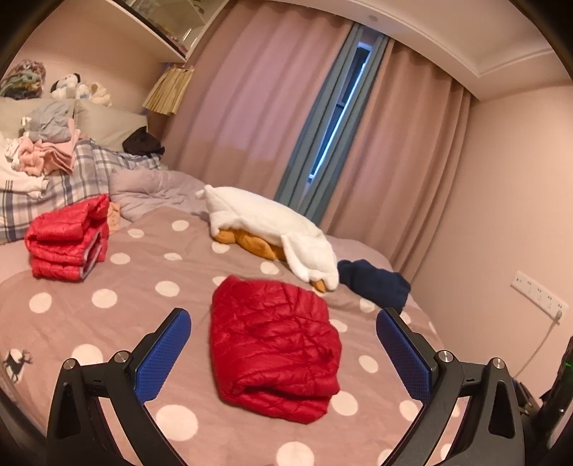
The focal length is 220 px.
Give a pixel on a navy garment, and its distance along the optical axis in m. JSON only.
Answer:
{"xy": [374, 283], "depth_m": 0.786}

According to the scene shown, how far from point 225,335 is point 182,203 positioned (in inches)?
33.30

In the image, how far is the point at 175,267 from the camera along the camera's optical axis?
611mm

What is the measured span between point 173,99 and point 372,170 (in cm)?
145.8

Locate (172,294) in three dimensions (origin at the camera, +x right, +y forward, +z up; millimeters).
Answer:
(-287, 499, -124)

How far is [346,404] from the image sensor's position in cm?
36.8

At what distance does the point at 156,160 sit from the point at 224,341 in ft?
4.22

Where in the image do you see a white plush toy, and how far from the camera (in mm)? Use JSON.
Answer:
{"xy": [272, 224], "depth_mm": 803}

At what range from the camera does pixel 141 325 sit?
365 millimetres

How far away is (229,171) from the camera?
4.744 ft

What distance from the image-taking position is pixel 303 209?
1460mm

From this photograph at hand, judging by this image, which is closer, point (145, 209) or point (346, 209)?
point (145, 209)

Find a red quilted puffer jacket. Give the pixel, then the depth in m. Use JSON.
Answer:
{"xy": [274, 342], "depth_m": 0.346}

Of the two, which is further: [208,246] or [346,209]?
[346,209]

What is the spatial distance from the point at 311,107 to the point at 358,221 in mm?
848

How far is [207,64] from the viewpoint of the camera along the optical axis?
115.6 cm

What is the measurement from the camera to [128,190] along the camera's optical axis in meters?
0.76

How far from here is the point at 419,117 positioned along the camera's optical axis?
3.927 ft

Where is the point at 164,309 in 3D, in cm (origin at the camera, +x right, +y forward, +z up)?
(-28.1, 44.3, -14.7)

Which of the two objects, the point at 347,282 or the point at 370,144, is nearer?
the point at 347,282
